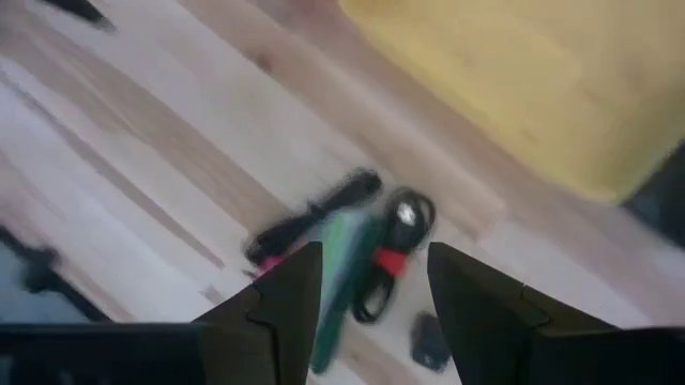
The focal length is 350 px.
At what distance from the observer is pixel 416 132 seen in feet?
1.038

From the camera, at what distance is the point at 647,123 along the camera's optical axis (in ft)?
0.927

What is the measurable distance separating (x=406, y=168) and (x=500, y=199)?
88 millimetres

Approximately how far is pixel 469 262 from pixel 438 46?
10.56 inches

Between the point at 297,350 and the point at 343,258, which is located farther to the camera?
the point at 343,258

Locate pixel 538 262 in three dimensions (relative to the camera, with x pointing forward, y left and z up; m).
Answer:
(0.310, -0.176, -0.061)

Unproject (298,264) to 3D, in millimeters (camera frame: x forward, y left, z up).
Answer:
(86, 11, -17)

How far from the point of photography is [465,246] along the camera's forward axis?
0.319 meters

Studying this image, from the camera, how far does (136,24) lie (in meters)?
0.349

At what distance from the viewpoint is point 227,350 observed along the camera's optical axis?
4.0 centimetres

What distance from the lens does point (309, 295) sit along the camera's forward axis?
3.33 inches

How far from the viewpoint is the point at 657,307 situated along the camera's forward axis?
29.9cm

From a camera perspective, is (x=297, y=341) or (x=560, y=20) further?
(x=560, y=20)

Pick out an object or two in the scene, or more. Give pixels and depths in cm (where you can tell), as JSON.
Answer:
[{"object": "coiled cable", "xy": [396, 235]}, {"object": "box", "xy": [337, 266], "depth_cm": 25.5}]

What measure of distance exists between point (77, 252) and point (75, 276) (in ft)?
0.091

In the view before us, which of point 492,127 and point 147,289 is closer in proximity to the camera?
point 492,127

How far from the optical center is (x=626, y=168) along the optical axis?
0.826ft

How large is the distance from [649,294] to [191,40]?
483 millimetres
